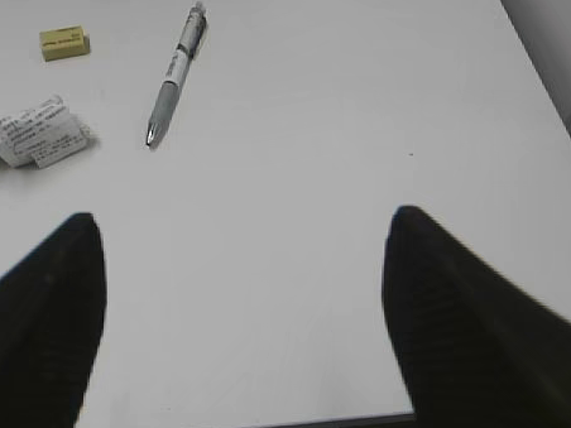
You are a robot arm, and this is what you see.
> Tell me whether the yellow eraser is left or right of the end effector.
The answer is left.
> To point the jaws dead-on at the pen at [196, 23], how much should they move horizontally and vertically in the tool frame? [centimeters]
It's 3.3 cm to the left and 5.3 cm down.
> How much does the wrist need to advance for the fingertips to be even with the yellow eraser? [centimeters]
35.1 cm from the fingertips.
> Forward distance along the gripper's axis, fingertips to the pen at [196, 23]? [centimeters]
Approximately 37.4 cm.
